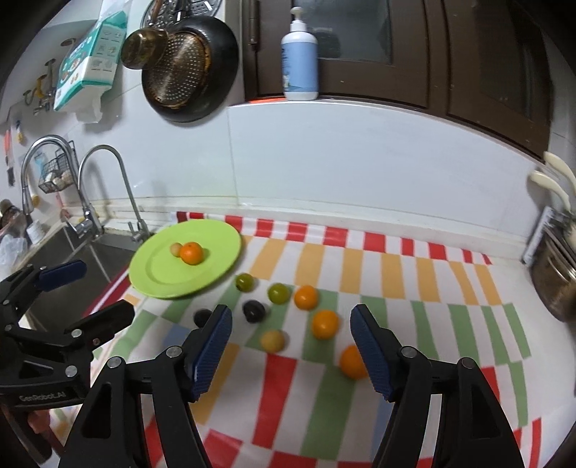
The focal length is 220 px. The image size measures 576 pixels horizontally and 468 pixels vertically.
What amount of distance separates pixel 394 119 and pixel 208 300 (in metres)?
0.40

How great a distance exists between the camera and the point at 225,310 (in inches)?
4.19

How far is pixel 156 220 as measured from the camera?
49.7cm

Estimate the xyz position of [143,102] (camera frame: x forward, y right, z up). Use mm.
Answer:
(329, -327, 322)

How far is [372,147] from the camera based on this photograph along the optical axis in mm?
323

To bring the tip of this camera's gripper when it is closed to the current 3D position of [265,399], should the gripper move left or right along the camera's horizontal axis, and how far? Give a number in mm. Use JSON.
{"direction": "left", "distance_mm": 27}

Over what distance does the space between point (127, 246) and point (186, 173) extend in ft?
0.79

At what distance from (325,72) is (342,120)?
0.12m

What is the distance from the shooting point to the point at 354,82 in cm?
31.1

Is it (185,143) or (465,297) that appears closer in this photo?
(465,297)

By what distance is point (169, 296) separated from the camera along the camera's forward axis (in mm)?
278

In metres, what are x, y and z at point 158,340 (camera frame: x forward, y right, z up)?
(0.238, -0.176, -0.122)

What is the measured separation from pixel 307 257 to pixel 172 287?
0.23m

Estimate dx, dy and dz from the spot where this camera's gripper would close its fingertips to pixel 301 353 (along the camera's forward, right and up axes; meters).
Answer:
(0.105, 0.010, -0.084)

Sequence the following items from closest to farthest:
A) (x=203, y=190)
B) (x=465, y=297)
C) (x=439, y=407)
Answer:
(x=439, y=407), (x=465, y=297), (x=203, y=190)

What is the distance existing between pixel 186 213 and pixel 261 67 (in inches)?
13.97

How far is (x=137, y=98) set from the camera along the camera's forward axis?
32.3cm

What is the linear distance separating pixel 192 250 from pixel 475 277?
1.680 ft

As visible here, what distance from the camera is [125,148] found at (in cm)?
40.9

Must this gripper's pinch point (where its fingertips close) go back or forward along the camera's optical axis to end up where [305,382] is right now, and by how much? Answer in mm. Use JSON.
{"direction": "forward", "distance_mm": 76}

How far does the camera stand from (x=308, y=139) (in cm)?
34.0

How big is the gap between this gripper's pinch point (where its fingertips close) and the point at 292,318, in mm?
156

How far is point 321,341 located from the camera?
9.69 inches

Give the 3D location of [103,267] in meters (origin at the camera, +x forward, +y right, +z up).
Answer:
(0.384, -0.444, -0.047)

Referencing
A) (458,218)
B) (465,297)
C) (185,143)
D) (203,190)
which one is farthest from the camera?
(203,190)

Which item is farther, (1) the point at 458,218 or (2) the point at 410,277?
(1) the point at 458,218

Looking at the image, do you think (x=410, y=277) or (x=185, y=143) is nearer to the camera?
(x=410, y=277)
